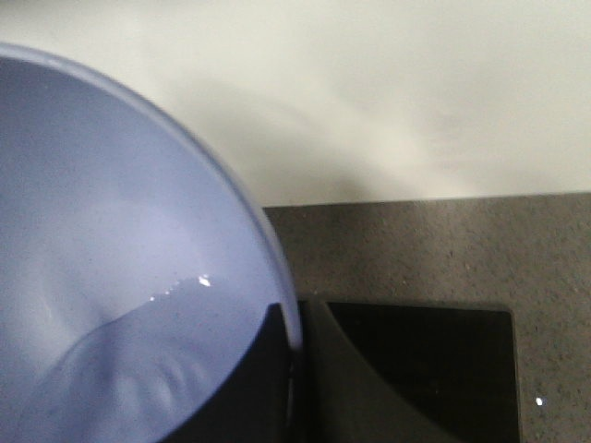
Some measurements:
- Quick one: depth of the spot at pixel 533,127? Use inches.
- The depth is 13.7 in.
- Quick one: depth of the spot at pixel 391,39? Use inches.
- The depth is 11.9 in.
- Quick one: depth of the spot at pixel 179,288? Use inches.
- The depth is 5.7 in.
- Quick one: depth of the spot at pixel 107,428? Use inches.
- The depth is 5.6 in.
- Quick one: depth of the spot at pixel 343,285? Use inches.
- The depth is 16.0 in.
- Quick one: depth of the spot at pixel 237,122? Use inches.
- The depth is 14.9 in.
